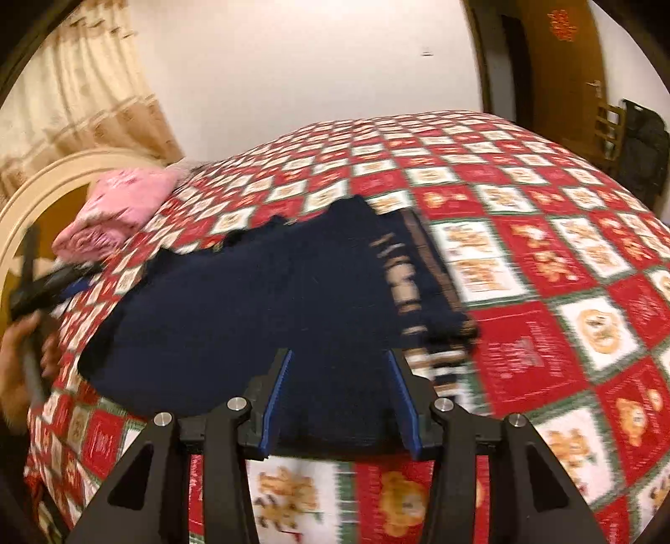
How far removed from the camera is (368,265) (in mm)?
241

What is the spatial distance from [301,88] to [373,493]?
2.124 m

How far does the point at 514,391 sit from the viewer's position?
0.139 meters

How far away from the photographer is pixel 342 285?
233 mm

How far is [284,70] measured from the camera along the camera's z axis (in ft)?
4.438

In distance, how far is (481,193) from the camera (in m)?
0.329

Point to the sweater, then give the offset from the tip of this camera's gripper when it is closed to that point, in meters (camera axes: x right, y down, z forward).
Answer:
(260, 301), offset (-0.080, -0.022, 0.122)

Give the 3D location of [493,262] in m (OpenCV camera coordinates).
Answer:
(0.164, -0.027, 0.237)

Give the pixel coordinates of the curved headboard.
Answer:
(45, 184)

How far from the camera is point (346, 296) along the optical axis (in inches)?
8.66

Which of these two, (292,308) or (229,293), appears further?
(229,293)

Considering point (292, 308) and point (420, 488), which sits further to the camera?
point (292, 308)

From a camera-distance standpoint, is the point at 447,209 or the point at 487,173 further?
the point at 487,173

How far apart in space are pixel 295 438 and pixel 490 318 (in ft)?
0.586

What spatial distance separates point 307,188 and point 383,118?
2.902ft

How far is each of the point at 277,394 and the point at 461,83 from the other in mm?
2400

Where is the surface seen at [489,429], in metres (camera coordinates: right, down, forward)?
(0.049, 0.046, 0.063)

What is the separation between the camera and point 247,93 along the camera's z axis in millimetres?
1421

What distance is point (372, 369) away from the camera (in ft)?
0.537
